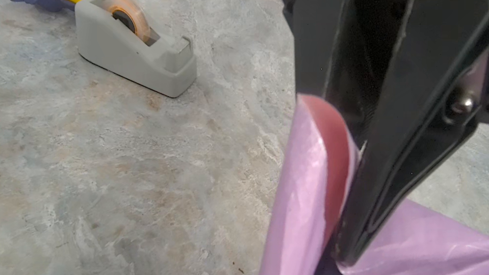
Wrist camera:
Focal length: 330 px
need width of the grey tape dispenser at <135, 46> 5.9 cm
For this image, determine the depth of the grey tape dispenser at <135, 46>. 32.4 cm
